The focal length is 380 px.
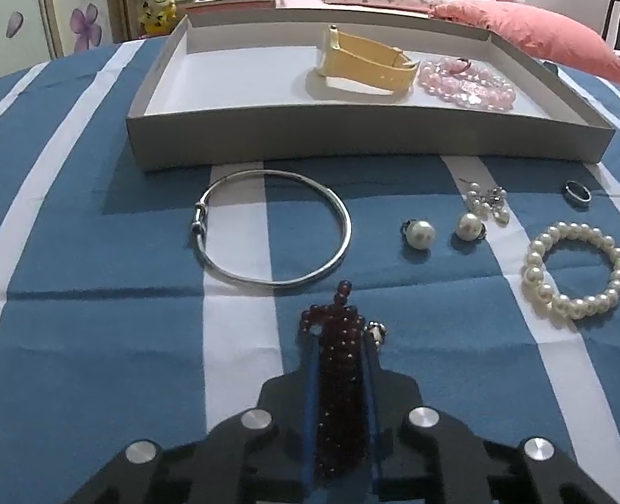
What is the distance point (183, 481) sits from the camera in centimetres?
6.3

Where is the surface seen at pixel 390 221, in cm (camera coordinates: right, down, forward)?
(3.8, -1.4, 17.4)

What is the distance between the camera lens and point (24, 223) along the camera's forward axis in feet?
0.542

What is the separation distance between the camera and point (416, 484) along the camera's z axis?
0.206ft

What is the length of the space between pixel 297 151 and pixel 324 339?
0.111 metres

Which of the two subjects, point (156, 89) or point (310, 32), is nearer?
point (156, 89)

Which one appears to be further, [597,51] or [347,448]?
[597,51]

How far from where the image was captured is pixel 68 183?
0.612 ft

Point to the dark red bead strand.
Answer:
[338,389]

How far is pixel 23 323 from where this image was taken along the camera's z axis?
0.129 metres

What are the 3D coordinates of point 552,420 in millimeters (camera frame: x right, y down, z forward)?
(92, 65, 112)

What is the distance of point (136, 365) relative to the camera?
0.123 metres

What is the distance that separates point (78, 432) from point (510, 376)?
0.162m

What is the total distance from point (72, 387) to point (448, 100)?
0.294m

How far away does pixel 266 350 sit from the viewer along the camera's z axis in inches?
5.15

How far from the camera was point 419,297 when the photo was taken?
5.82 inches

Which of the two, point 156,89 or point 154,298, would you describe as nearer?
point 154,298

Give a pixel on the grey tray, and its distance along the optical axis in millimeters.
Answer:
(366, 134), 192 millimeters

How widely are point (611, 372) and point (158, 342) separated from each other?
193 mm
